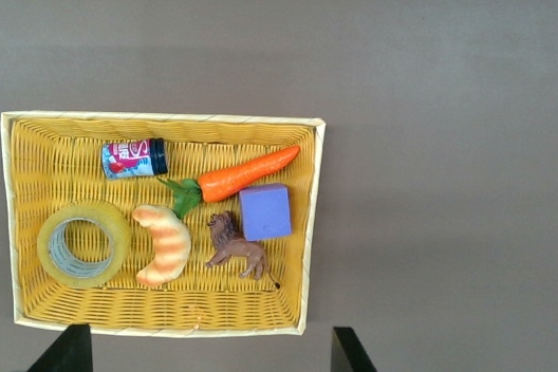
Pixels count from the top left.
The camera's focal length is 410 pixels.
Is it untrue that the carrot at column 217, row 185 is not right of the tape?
Yes

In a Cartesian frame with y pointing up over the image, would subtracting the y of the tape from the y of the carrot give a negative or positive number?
Positive

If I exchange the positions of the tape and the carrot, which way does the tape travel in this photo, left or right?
Right

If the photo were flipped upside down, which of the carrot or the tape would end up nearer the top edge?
The tape

